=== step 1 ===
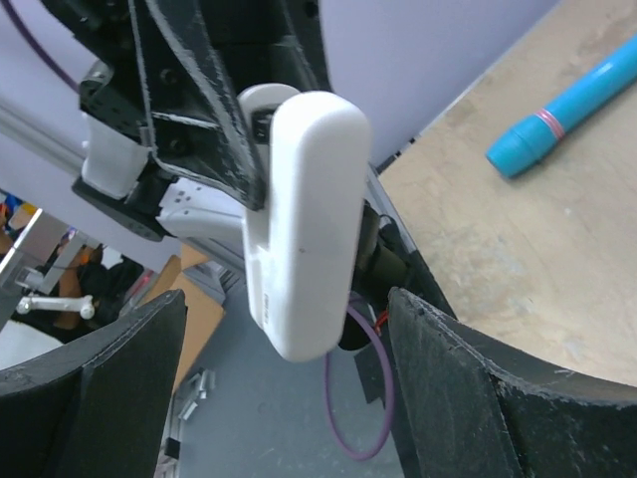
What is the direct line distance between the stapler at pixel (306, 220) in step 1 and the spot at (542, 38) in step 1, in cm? 59.2 cm.
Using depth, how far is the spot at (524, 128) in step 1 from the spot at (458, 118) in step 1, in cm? 17.4 cm.
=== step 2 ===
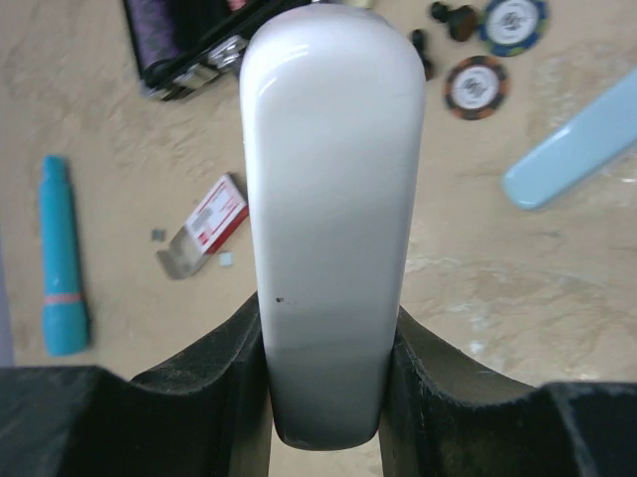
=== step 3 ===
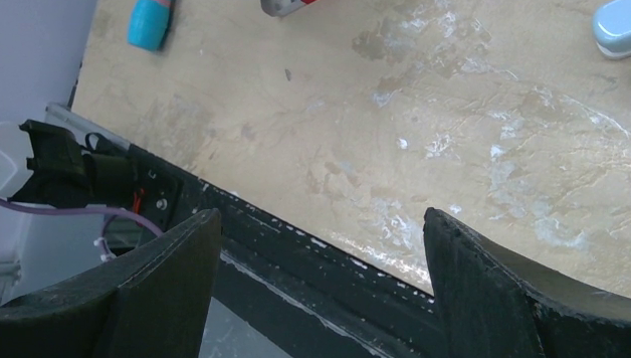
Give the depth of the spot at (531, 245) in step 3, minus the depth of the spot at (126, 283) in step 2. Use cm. -16.9 cm.
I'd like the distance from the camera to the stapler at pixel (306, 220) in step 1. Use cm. 13.8 cm.
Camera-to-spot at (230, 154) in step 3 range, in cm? 48.9 cm.
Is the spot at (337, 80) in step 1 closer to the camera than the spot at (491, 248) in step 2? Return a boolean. False
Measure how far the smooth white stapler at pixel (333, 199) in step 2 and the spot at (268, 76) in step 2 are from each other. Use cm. 2.0 cm.
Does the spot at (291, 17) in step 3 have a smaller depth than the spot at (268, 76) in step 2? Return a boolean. False
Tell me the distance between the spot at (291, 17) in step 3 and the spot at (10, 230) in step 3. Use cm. 64.7 cm.
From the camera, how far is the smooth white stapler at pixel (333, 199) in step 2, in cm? 6.6 cm.
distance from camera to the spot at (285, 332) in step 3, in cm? 41.8 cm.
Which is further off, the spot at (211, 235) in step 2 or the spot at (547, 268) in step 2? The spot at (211, 235) in step 2.
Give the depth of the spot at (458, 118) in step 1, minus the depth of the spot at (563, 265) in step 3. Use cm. 33.0 cm.
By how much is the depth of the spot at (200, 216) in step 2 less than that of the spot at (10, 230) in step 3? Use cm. 37.3 cm.
